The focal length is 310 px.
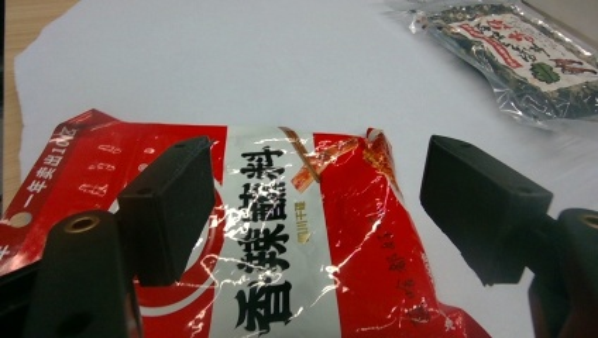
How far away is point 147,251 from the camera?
0.248 ft

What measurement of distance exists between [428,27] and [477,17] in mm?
67

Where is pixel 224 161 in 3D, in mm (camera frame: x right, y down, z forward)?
(-47, -5, 194)

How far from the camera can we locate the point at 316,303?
13.8 centimetres

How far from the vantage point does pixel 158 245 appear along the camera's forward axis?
0.075 m

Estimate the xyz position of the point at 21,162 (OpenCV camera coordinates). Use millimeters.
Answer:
(-169, -4, 185)

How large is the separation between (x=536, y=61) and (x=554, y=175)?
12.7 cm

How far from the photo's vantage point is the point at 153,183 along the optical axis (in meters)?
0.077

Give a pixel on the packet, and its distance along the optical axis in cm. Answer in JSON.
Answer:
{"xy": [282, 247], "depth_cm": 15.9}

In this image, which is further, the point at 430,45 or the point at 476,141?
the point at 430,45

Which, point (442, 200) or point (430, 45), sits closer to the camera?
point (442, 200)

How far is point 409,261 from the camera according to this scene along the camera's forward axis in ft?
0.479

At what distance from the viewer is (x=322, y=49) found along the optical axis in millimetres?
289

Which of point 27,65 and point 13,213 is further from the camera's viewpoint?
point 27,65

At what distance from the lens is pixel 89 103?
0.710 feet

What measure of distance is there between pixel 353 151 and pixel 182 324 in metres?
0.131

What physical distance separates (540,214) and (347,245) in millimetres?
91

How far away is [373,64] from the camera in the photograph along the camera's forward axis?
0.284 m
